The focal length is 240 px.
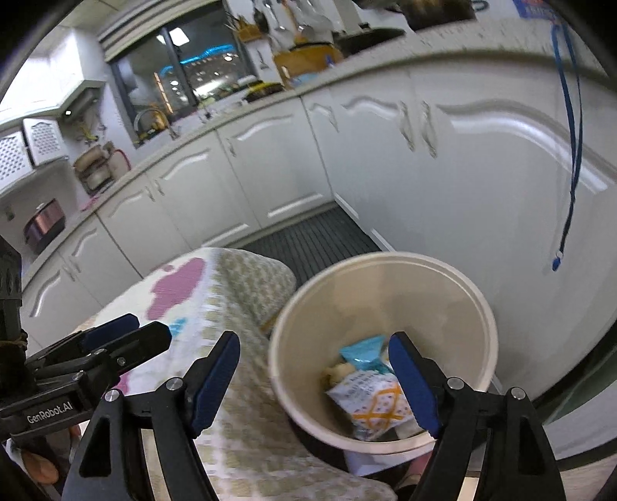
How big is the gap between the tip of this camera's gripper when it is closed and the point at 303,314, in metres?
0.207

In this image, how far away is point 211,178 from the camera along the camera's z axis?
1132 mm

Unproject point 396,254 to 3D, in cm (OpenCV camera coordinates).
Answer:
(12.5, -2.9, 33.2)

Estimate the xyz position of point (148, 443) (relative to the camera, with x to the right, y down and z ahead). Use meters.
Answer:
(-0.157, 0.165, 0.146)

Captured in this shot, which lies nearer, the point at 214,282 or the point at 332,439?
the point at 332,439

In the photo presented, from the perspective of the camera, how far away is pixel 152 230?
1198 mm

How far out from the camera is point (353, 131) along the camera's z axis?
65.7cm

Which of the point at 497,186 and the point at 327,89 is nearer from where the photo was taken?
the point at 497,186

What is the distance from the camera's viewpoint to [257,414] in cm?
20.5

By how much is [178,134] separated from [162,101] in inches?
17.65

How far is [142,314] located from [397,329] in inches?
17.91

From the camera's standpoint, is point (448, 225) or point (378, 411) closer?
point (378, 411)

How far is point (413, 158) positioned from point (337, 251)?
0.682 metres

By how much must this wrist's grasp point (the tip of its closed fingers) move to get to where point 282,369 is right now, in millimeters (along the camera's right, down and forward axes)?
(-33, 73, 129)

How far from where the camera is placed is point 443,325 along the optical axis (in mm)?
325

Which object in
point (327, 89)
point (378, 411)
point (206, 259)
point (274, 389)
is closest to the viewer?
point (274, 389)

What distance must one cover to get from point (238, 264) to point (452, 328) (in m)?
0.383

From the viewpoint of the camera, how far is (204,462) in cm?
13.1

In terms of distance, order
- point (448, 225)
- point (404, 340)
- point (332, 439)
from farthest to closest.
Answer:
point (448, 225) > point (332, 439) > point (404, 340)

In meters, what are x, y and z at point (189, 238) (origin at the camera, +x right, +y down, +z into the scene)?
(-0.732, -0.218, 1.307)

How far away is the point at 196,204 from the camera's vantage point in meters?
1.194

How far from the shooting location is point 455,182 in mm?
343

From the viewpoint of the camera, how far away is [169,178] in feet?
3.455

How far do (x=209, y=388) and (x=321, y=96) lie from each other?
99.2cm

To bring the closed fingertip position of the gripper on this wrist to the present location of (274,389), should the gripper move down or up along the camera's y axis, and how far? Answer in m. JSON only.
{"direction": "down", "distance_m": 0.088}

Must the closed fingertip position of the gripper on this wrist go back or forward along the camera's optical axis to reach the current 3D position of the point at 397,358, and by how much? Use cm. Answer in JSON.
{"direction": "back", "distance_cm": 2.9}

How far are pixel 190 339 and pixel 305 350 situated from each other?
17.0 cm
